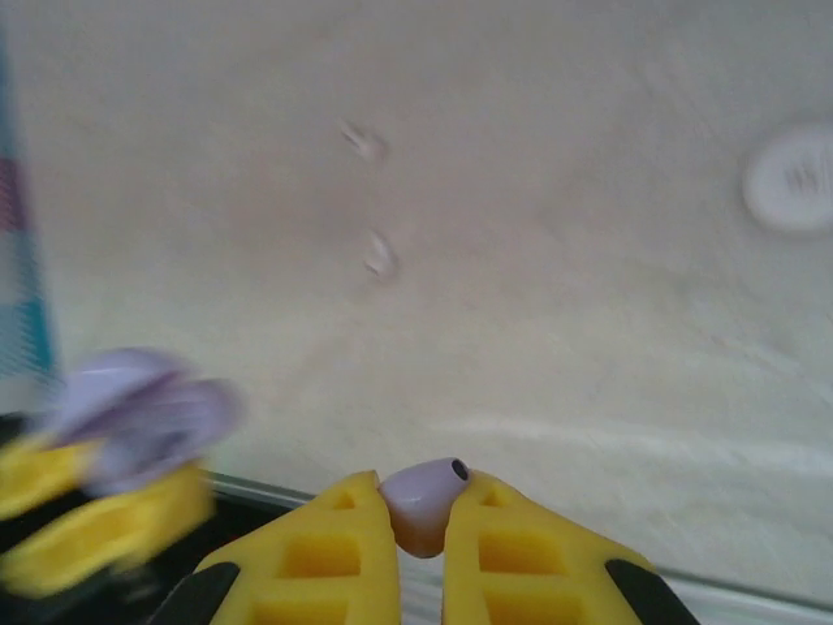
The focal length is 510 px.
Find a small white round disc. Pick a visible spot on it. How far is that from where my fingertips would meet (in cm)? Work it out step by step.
Where the fingertips would meet: pixel (418, 507), depth ≈ 9.3 cm
Small white round disc: pixel (788, 181), depth ≈ 23.7 cm
Ahead = object depth - fingertip depth = 23.7 - 9.3 = 14.4 cm
Right of the fingertips ≈ 17.5 cm
Down from the fingertips ≈ -9.7 cm
Distance = √(ahead² + right² + down²) = √(14.4² + 17.5² + (-9.7)²) = 24.7 cm
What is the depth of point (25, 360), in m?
0.632
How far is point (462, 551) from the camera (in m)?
0.065
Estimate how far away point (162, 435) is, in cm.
15.9
